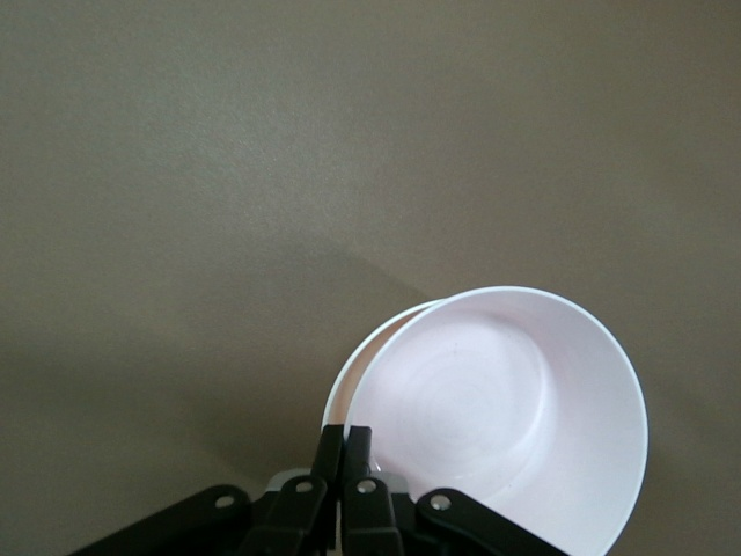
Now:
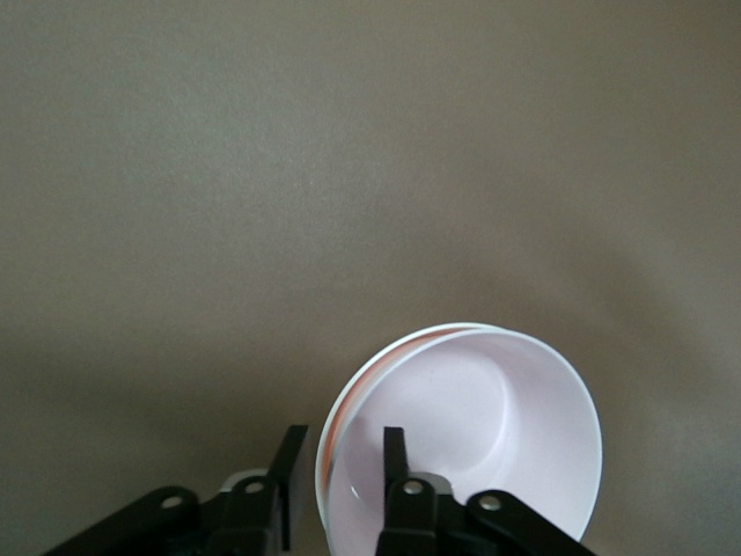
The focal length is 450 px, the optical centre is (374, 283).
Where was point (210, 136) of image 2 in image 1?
[223, 111]
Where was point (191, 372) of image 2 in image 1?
[212, 337]
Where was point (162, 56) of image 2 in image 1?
[176, 36]
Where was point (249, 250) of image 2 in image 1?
[264, 219]
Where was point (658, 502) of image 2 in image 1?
[667, 457]
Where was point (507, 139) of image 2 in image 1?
[508, 107]
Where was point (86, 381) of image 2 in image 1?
[113, 347]
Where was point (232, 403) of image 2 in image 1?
[251, 366]
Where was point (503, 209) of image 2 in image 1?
[506, 174]
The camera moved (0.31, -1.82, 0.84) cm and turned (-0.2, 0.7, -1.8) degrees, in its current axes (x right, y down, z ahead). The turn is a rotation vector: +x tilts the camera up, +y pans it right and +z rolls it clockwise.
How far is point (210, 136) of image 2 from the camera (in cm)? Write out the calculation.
Same point in image 1: (223, 111)
Lens distortion: small
Without the rotation = (223, 111) rotated by (0.2, -0.7, 1.8) degrees = (222, 104)
Parallax in y = 104 − 136 = -32 px
Pixels from centre = 104 − 283 = -179 px
Depth = (focal length × move down − pixels from centre × move ahead) / parallax = (450 × (-1.82) − (-179) × 0.84) / (-32) = (-819 − (-150.36)) / (-32) = -668.64 / (-32) = 20.9 cm
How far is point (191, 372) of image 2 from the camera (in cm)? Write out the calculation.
Same point in image 1: (212, 337)
Lens distortion: small
Without the rotation = (212, 337) rotated by (0.2, -0.7, 1.8) degrees = (204, 330)
Parallax in y = 330 − 372 = -42 px
Pixels from centre = 330 − 283 = 47 px
Depth = (focal length × move down − pixels from centre × move ahead) / parallax = (450 × (-1.82) − 47 × 0.84) / (-42) = (-819 − 39.48) / (-42) = -858.48 / (-42) = 20.4 cm
